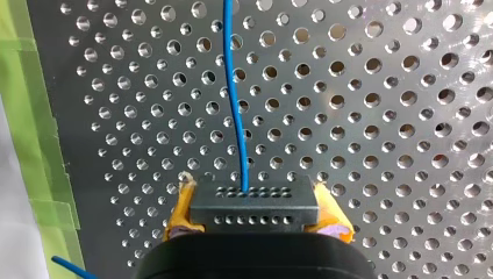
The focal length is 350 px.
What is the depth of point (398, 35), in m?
0.195
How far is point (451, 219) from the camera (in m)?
0.227
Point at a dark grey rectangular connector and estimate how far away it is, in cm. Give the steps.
Pixel: (278, 206)
Opposite edges: (191, 204), (316, 204)
Span in the image = 316 − 191 = 125 px
Physical span ≈ 4.0 cm
Depth = focal length × physical span ÷ span in the image = 350 × 4.0 ÷ 125 = 11.2 cm
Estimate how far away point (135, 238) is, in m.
0.285
